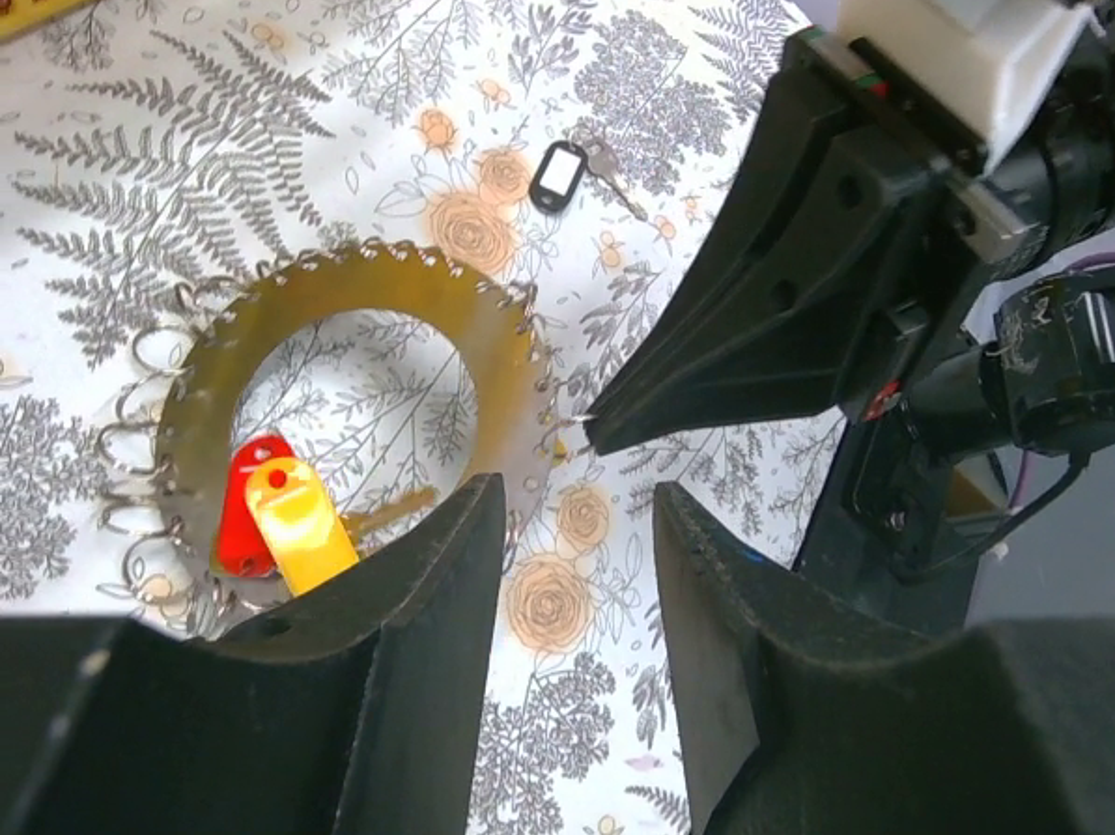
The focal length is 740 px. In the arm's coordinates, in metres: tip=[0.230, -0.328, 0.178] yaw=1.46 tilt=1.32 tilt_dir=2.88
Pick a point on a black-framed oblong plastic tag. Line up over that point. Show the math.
Black-framed oblong plastic tag: at (563, 169)
Where the gripper would land: (366, 592)
Offset right in the image: about 0.072 m
Offset up in the image: about 0.219 m
Image right, in the arm's axes = (cos(yaw), sin(yaw)) = (cos(1.46), sin(1.46)) = (0.111, 0.994)
Image up, in the arm's axes = (-sin(yaw), cos(yaw)) = (-0.994, 0.111)
Move = offset right * image right + offset up * image up = 0.072 * (0.111, 0.994) + 0.219 * (-0.994, 0.111) = (-0.210, 0.096) m
Goal = tip + move = (0.230, -0.328) + (-0.210, 0.096) = (0.020, -0.232) m
Distance to move = sqrt((-0.210)^2 + 0.096^2) = 0.231 m
Lined up already (within 0.02 m)? 0.231 >= 0.02, so no
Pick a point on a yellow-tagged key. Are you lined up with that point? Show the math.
Yellow-tagged key: at (301, 527)
Where the gripper would land: (366, 592)
Offset right in the image: about -0.034 m
Offset up in the image: about 0.009 m
Image right, in the arm's axes = (cos(yaw), sin(yaw)) = (cos(1.46), sin(1.46)) = (0.111, 0.994)
Image up, in the arm's axes = (-sin(yaw), cos(yaw)) = (-0.994, 0.111)
Move = offset right * image right + offset up * image up = -0.034 * (0.111, 0.994) + 0.009 * (-0.994, 0.111) = (-0.013, -0.033) m
Goal = tip + move = (0.230, -0.328) + (-0.013, -0.033) = (0.217, -0.361) m
Distance to move = sqrt((-0.013)^2 + (-0.033)^2) = 0.035 m
Lined up (within 0.02 m)? 0.035 >= 0.02, so no
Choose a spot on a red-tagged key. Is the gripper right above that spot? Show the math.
Red-tagged key: at (243, 555)
Where the gripper would land: (366, 592)
Offset right in the image: about -0.047 m
Offset up in the image: about 0.004 m
Image right, in the arm's axes = (cos(yaw), sin(yaw)) = (cos(1.46), sin(1.46)) = (0.111, 0.994)
Image up, in the arm's axes = (-sin(yaw), cos(yaw)) = (-0.994, 0.111)
Move = offset right * image right + offset up * image up = -0.047 * (0.111, 0.994) + 0.004 * (-0.994, 0.111) = (-0.009, -0.046) m
Goal = tip + move = (0.230, -0.328) + (-0.009, -0.046) = (0.221, -0.374) m
Distance to move = sqrt((-0.009)^2 + (-0.046)^2) = 0.047 m
Lined up (within 0.02 m)? 0.047 >= 0.02, so no
